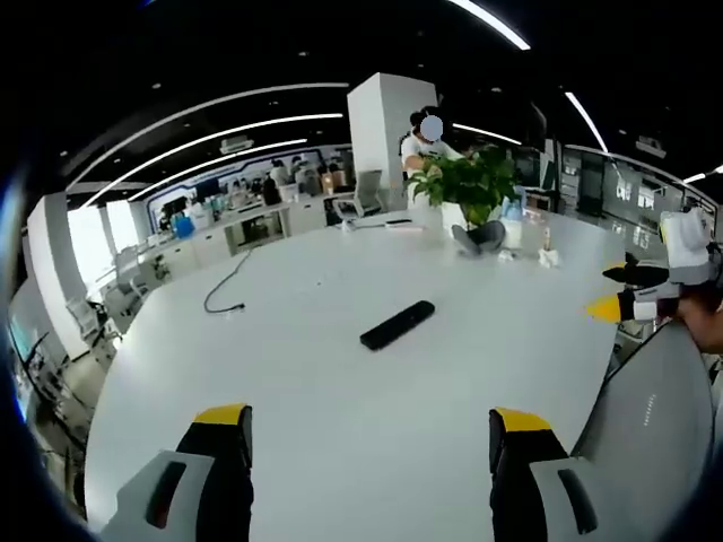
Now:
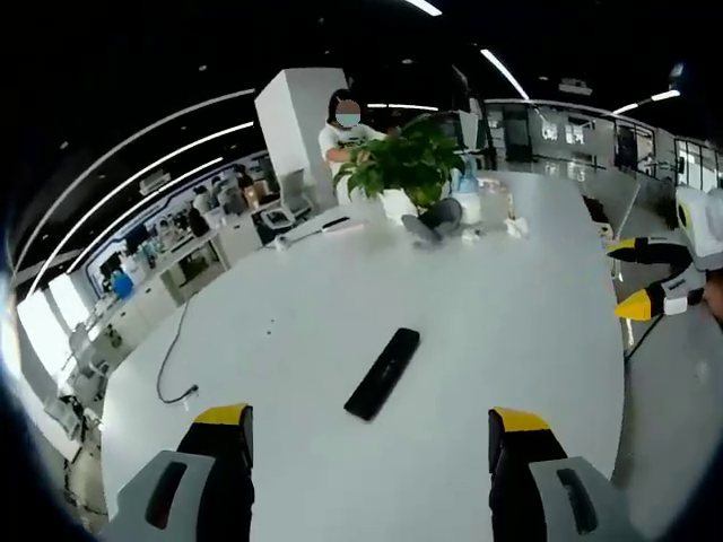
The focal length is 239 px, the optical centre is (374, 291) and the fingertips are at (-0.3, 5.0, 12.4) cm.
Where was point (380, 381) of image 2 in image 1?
[396, 326]
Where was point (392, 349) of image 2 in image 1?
[411, 311]
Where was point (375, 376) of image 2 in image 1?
[393, 324]
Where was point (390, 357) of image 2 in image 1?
[410, 314]
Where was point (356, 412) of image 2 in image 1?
[368, 343]
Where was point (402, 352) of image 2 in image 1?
[418, 315]
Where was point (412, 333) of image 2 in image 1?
[430, 305]
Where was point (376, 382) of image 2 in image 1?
[392, 327]
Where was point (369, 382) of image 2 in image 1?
[386, 326]
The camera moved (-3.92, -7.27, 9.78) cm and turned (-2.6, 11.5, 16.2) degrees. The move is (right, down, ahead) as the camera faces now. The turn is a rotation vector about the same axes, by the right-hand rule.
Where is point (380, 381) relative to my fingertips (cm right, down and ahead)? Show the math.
In image 1: (396, 326)
Lens distortion: small
Without the rotation = (396, 326) rotated by (2.6, -11.5, -16.2) degrees = (356, 314)
Shift in y = 314 - 381 = -67 px
Pixels from centre = 314 - 291 = 23 px
Depth = (focal length * move down - pixels from centre * move ahead) / shift = (239 * (-7.27) - 23 * 9.78) / (-67) = (-1737.53 - 224.94) / (-67) = -1962.47 / (-67) = 29.3 cm
Right of the camera ~ 0.7 cm
Down from the camera ~ 11.5 cm
Offset = (right, down, depth) - fingertips = (0.7, 11.5, 29.3) - (-0.3, 5.0, 12.4) = (1.0, 6.5, 16.9) cm
Would the fingertips close on that exact spot? no
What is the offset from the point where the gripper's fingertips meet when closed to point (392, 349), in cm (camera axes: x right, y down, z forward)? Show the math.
In image 1: (411, 311)
Lens distortion: small
Without the rotation = (411, 311) rotated by (2.6, -11.5, -16.2) degrees = (366, 296)
Shift in y = 296 - 349 = -53 px
Pixels from centre = 296 - 291 = 5 px
Depth = (focal length * move down - pixels from centre * move ahead) / shift = (239 * (-7.27) - 5 * 9.78) / (-53) = (-1737.53 - 48.9) / (-53) = -1786.43 / (-53) = 33.7 cm
Right of the camera ~ 2.6 cm
Down from the camera ~ 8.4 cm
Offset = (right, down, depth) - fingertips = (2.6, 8.4, 33.7) - (-0.3, 5.0, 12.4) = (2.9, 3.4, 21.3) cm
Would the fingertips close on that exact spot? no
